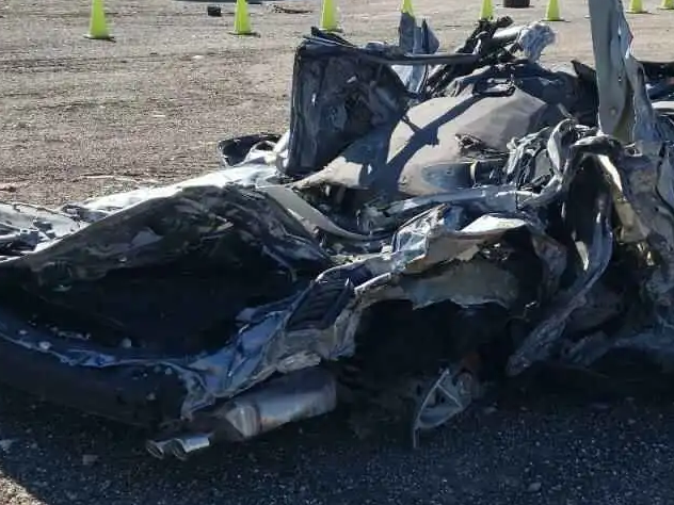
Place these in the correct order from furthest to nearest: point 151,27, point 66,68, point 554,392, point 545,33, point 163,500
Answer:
point 151,27, point 66,68, point 545,33, point 554,392, point 163,500

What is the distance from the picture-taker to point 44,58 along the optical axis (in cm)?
1441

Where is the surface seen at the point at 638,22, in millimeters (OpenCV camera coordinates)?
(5628, -4291, 18918)

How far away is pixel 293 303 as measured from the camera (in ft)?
12.0

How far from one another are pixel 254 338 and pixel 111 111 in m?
7.91

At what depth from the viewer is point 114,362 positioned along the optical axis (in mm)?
3651

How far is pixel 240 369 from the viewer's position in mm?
3533

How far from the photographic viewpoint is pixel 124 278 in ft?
13.8

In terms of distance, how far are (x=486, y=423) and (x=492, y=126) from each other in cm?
154

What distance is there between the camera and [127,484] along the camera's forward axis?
370 cm

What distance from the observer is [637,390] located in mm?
4218

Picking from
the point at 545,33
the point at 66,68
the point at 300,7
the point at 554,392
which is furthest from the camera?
the point at 300,7

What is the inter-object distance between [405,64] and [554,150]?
1346 mm

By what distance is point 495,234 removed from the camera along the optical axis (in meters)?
3.86

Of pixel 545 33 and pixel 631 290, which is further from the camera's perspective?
pixel 545 33

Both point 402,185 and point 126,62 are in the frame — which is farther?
point 126,62

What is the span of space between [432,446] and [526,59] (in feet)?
8.51

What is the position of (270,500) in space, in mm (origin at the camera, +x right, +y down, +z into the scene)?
(-233, 874, 3596)

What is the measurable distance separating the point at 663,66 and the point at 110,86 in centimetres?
774

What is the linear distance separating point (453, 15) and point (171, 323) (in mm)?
16783

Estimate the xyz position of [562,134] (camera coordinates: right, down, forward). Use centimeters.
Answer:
(93, -49, 420)

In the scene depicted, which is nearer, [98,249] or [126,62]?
[98,249]

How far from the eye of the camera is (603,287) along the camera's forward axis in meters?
4.19
